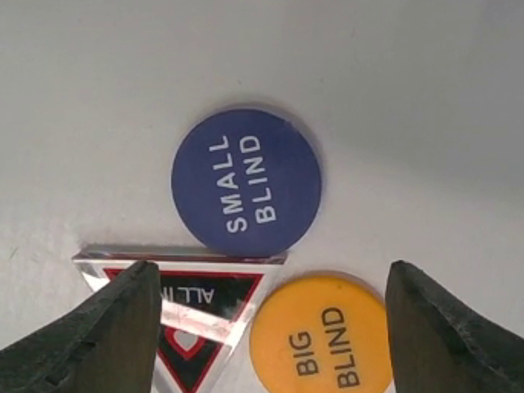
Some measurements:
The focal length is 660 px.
need width of the blue dealer button located at (245,168)
A rough figure will do. -> 5 cm
